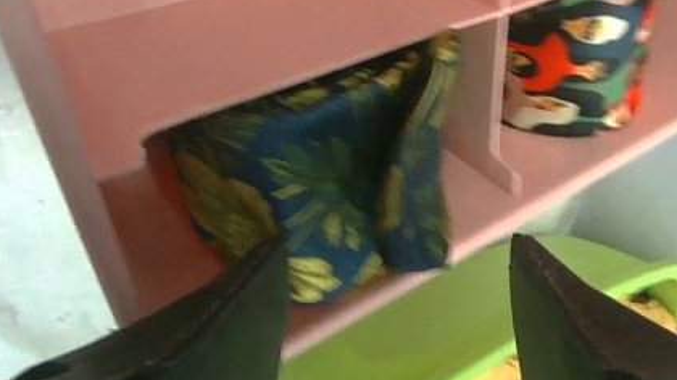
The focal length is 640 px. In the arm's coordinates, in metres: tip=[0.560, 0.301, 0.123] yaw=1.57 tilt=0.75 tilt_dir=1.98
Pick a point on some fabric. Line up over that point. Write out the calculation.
Fabric: at (323, 165)
Where the gripper would land: (378, 229)
Offset right in the image ≈ -0.010 m
Offset up in the image ≈ 0.020 m
Image right, in the arm's axes = (cos(yaw), sin(yaw)) = (cos(1.57), sin(1.57)) = (0.001, 1.000)
Image up, in the arm's axes = (-sin(yaw), cos(yaw)) = (-1.000, 0.001)
Move = offset right * image right + offset up * image up = -0.010 * (0.001, 1.000) + 0.020 * (-1.000, 0.001) = (-0.020, -0.010) m
New position = tip + move = (0.560, 0.301) + (-0.020, -0.010) = (0.540, 0.291) m
Distance to move = sqrt((-0.020)^2 + (-0.010)^2) = 0.022 m
Already lined up (within 0.02 m)? 0.022 >= 0.02, so no
